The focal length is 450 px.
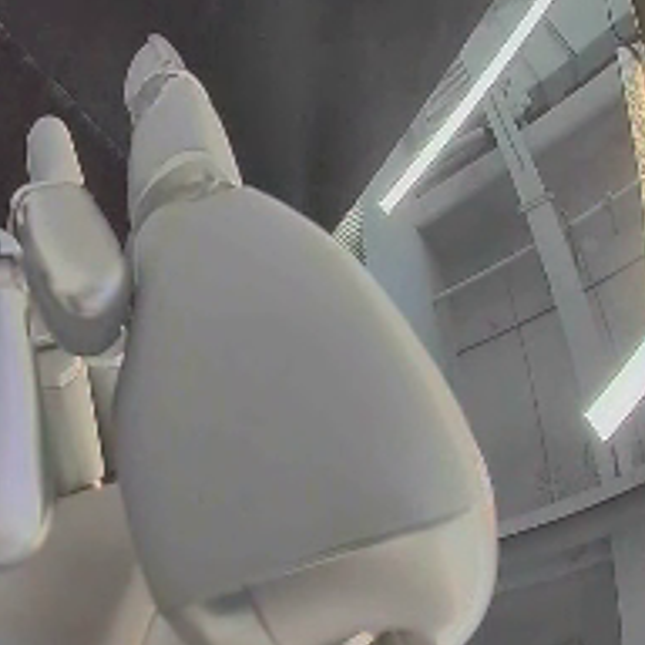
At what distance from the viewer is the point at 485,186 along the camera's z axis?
2.818m

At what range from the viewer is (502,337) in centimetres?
258.1

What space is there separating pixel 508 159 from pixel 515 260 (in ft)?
1.588

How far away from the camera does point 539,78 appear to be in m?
2.841

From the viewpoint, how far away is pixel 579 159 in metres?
2.613

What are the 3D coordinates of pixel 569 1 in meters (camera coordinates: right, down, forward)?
(1.879, -1.655, 2.748)

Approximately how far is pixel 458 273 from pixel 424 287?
22.2cm

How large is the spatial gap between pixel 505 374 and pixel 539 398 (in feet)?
0.714

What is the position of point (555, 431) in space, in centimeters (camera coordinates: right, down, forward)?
(121.6, 47.7, 228.6)

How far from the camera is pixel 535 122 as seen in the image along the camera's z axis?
9.173ft

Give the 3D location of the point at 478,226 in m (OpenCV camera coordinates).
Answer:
(0.994, -0.441, 2.826)

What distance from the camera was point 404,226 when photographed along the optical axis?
110.10 inches

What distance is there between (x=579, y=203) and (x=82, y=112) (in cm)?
268.7

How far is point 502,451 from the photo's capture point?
2393 mm

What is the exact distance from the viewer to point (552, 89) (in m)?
2.827

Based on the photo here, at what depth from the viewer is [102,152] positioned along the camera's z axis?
3.190ft

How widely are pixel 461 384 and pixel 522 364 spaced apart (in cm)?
34.8

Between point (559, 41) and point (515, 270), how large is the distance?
54.43 inches
